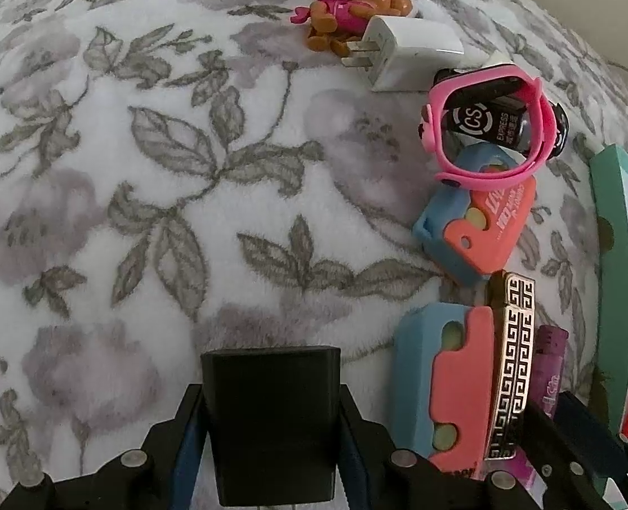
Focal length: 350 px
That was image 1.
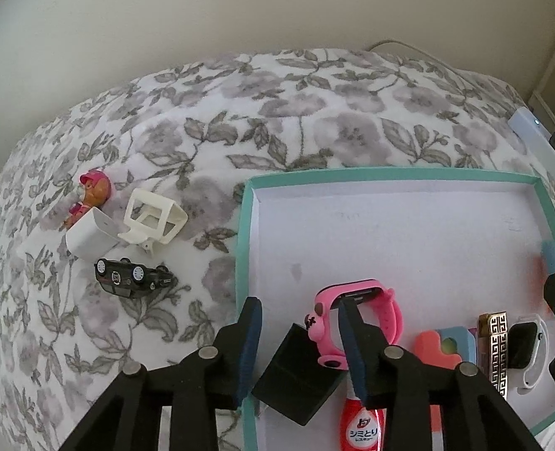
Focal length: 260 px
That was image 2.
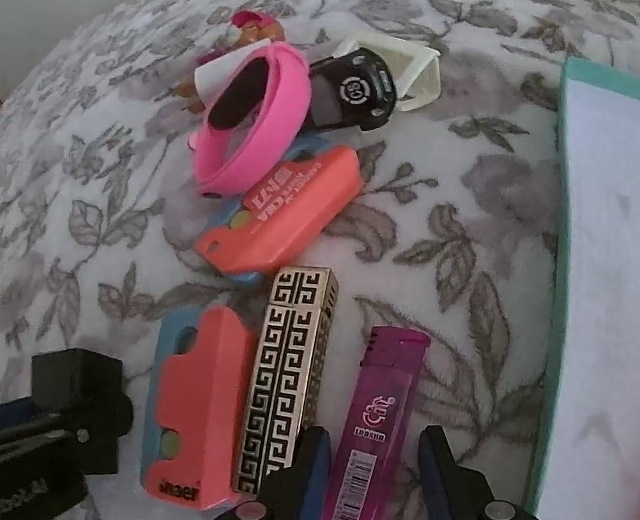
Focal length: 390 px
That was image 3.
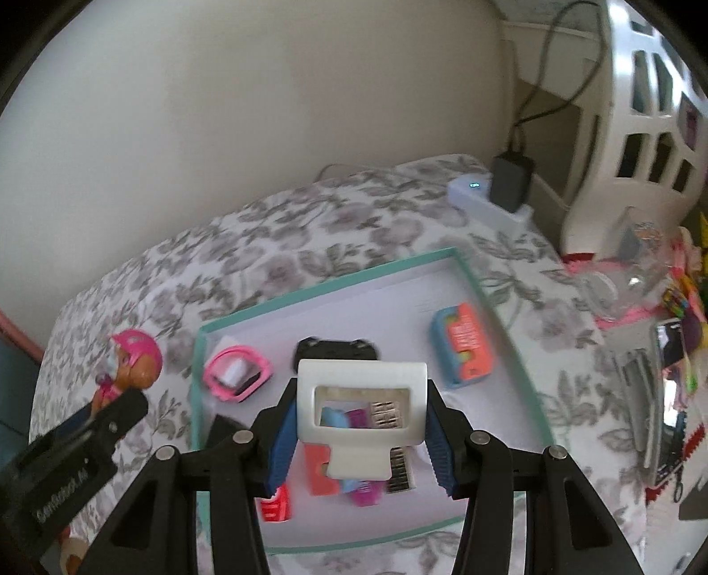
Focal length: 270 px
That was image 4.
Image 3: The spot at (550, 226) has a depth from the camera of 0.14 m.
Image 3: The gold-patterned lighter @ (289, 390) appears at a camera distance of 0.12 m.
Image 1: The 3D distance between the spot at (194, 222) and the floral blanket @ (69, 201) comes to 0.06 m.
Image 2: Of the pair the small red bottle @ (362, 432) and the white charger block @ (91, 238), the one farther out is the white charger block.
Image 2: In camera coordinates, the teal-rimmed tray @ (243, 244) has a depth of 0.17 m.
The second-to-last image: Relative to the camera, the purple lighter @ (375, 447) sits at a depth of 0.11 m.
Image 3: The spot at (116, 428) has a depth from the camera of 0.13 m.
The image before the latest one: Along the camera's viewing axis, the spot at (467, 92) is 0.18 m out.
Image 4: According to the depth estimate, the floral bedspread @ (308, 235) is 0.37 m from the camera.
